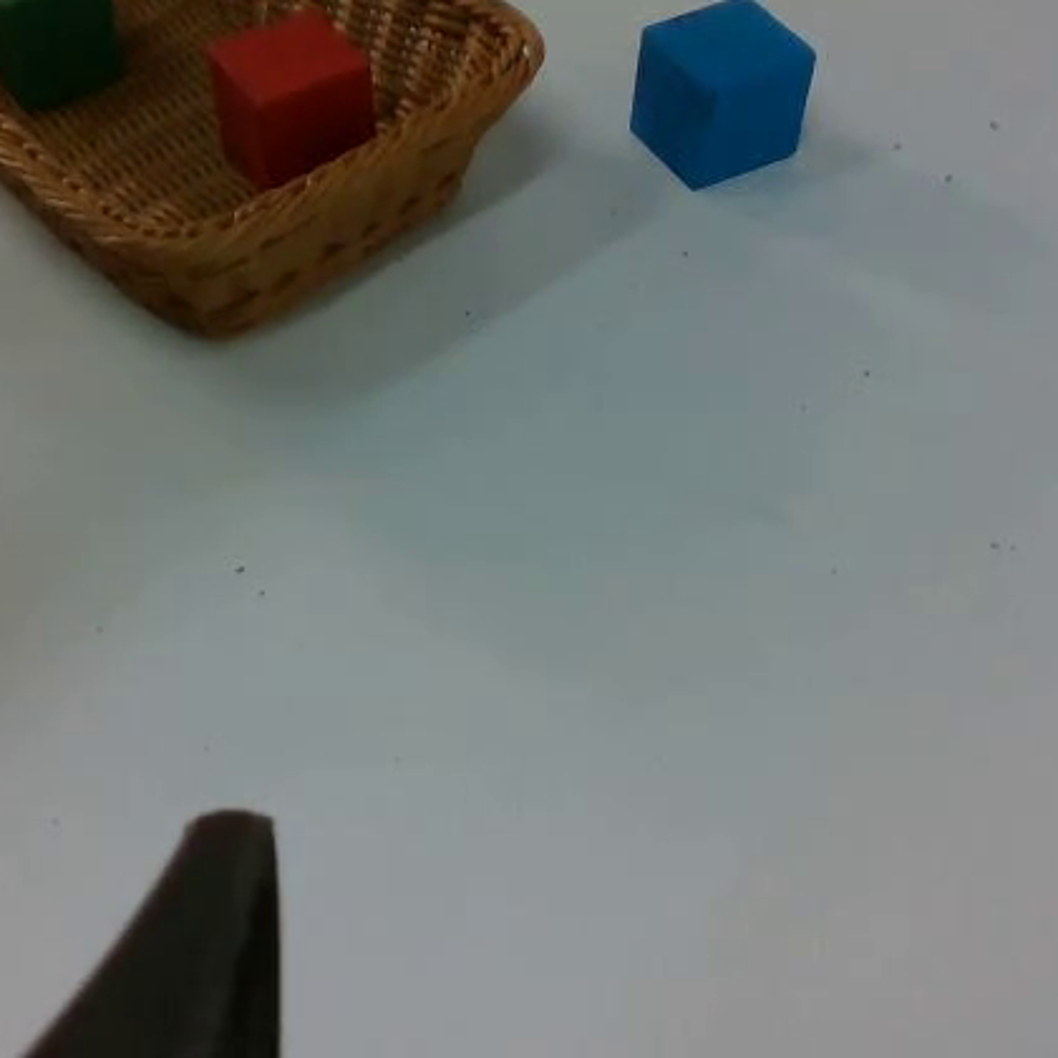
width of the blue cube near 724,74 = 8 cm
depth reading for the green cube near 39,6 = 63 cm
